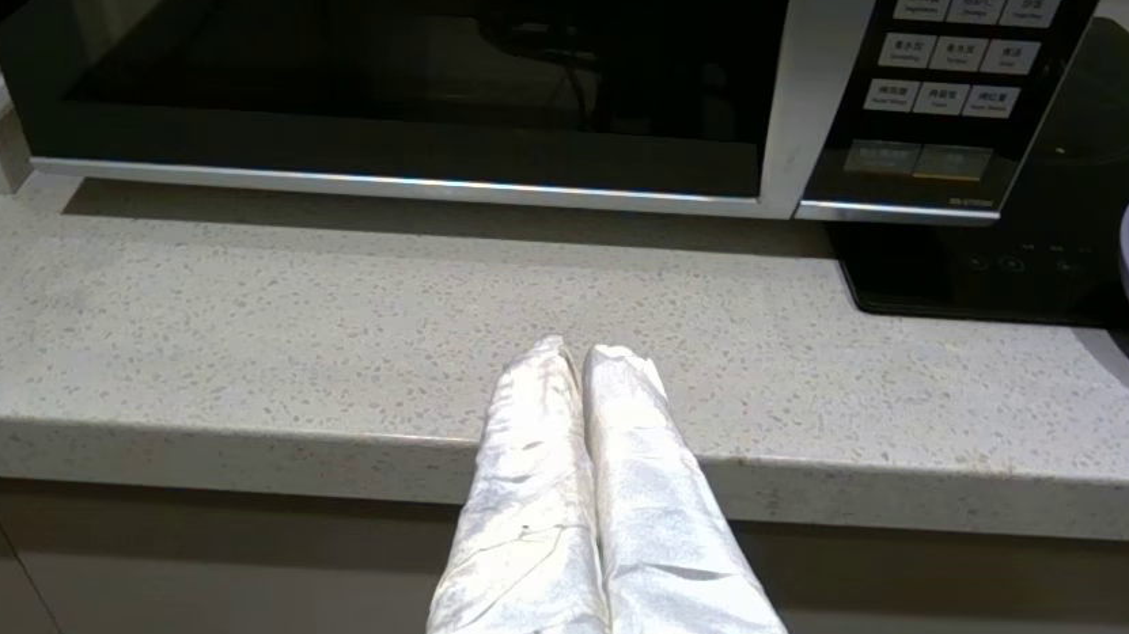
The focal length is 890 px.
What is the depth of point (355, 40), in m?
0.397
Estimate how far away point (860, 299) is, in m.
0.421
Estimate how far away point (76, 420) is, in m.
0.361
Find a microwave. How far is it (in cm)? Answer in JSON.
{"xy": [704, 71], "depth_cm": 38.8}
